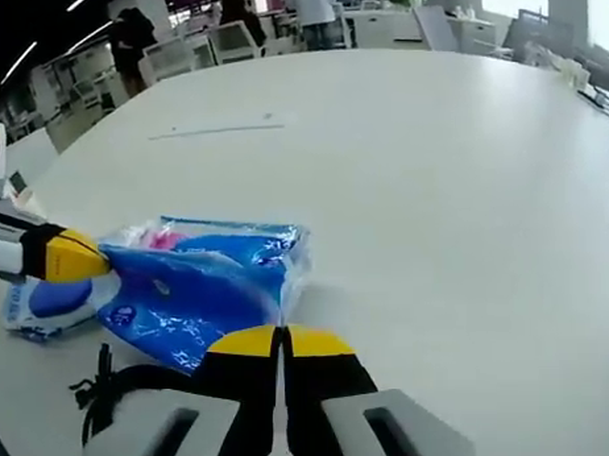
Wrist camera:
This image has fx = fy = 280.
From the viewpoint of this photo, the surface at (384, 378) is 15 centimeters away.
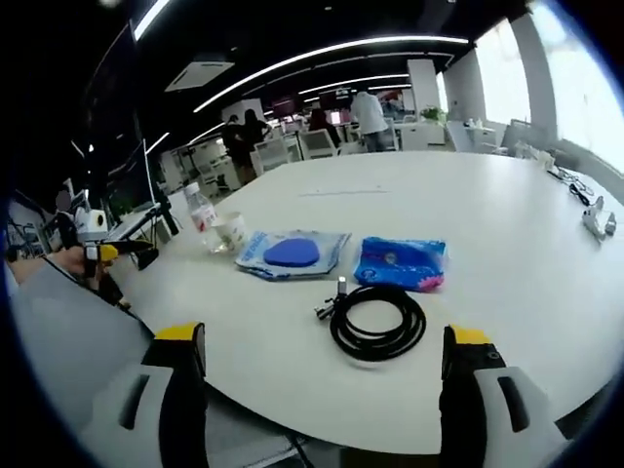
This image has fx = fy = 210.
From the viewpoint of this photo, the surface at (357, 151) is 292 centimeters away.
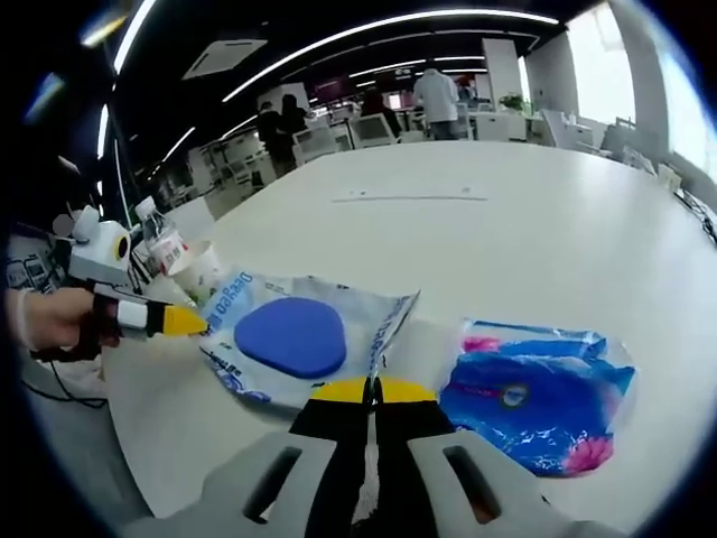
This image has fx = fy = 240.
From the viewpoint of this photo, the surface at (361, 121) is 221 centimeters away.
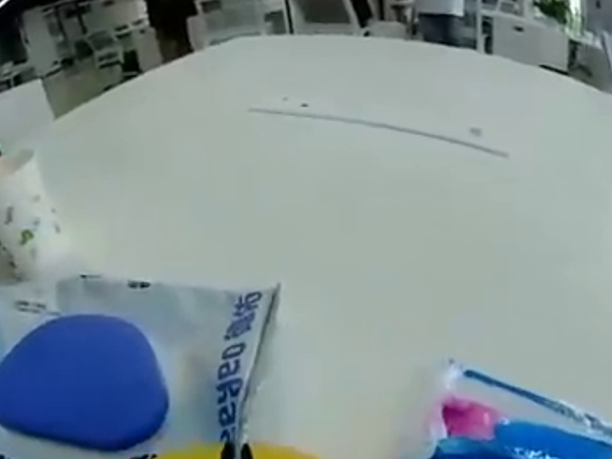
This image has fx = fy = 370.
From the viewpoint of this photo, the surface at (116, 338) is 16 centimeters away.
